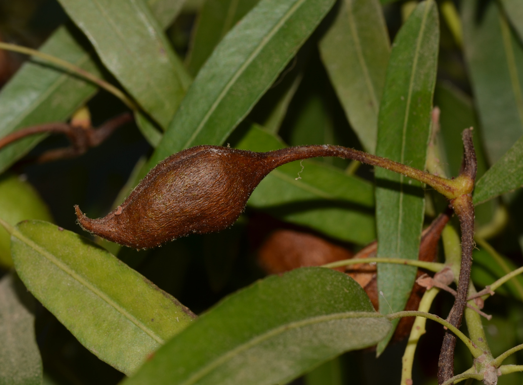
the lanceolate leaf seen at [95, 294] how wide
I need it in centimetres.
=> 1.2 cm
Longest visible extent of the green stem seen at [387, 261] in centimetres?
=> 1.8 cm
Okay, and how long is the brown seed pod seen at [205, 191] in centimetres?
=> 4.7 cm
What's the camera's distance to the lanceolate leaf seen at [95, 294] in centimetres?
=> 10.9 cm
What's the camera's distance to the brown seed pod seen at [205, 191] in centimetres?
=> 9.8 cm
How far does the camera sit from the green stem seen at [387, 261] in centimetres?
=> 11.3 cm
